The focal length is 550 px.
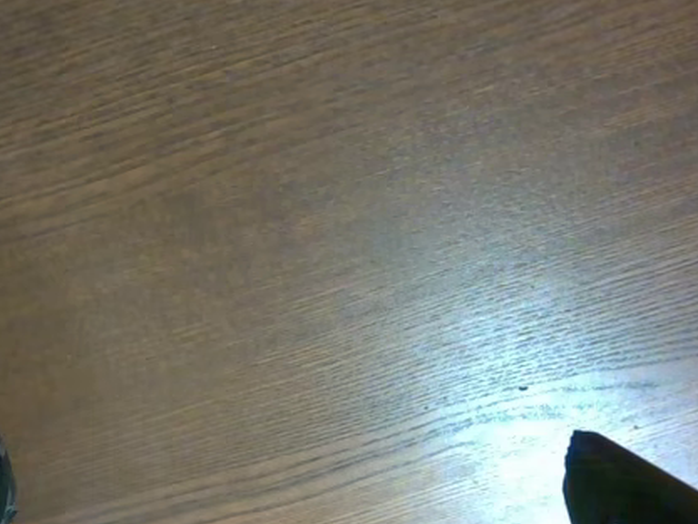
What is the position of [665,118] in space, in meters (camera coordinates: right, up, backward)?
(0.137, 0.063, -0.257)

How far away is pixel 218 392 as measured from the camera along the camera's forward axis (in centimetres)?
24.9

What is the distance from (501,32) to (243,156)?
117 mm

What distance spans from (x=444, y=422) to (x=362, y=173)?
0.132m

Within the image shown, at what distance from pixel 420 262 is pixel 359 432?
90 millimetres

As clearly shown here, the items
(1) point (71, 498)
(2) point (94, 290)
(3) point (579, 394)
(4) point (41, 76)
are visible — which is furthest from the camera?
(3) point (579, 394)

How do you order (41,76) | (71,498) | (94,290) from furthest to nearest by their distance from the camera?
(71,498), (94,290), (41,76)

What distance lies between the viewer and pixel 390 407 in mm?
269

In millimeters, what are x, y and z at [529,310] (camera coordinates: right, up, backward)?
(84, -23, -270)

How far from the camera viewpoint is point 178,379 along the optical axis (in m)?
0.243

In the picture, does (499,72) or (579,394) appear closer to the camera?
(499,72)

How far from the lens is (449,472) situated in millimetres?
286

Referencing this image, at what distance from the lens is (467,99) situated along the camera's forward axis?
23.7cm

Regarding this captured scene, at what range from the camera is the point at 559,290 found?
27.0cm

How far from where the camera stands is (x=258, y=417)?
25.7 cm

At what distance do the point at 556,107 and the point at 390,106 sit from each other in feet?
0.238

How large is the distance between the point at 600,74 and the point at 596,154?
0.034 meters

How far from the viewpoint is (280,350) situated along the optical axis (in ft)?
0.819

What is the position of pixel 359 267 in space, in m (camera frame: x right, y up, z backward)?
(0.004, -0.002, -0.247)

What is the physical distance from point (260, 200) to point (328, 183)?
3.0 centimetres

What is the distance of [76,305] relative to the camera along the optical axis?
0.225 m

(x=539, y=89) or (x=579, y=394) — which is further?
(x=579, y=394)

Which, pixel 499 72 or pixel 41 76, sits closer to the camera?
pixel 41 76
